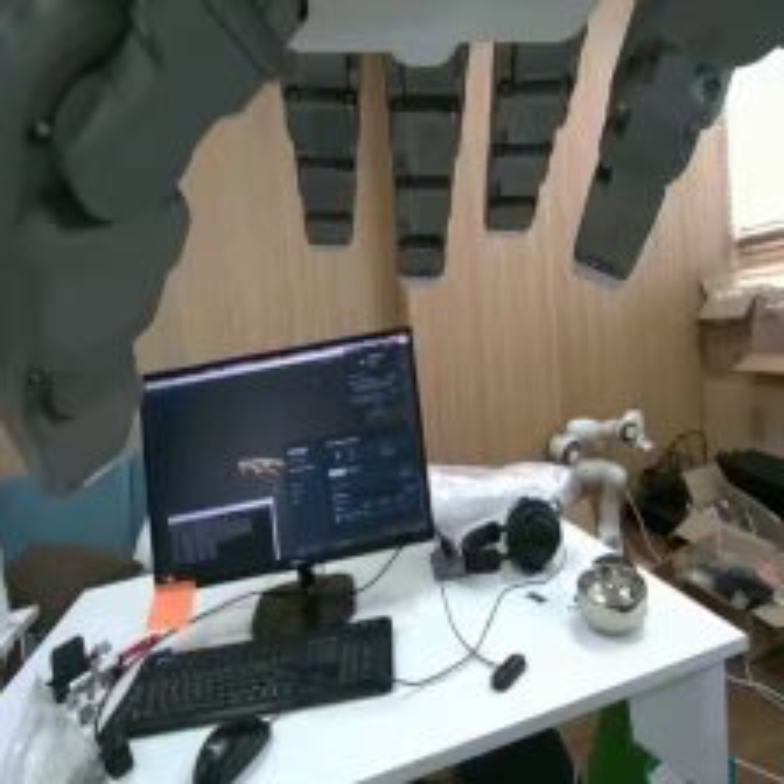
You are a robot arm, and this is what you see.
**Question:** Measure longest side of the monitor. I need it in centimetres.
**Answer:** roughly 52.6 centimetres

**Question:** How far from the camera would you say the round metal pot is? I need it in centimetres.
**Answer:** roughly 77.3 centimetres

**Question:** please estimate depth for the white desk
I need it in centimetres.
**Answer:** roughly 76.6 centimetres

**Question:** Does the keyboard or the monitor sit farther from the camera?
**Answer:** the monitor

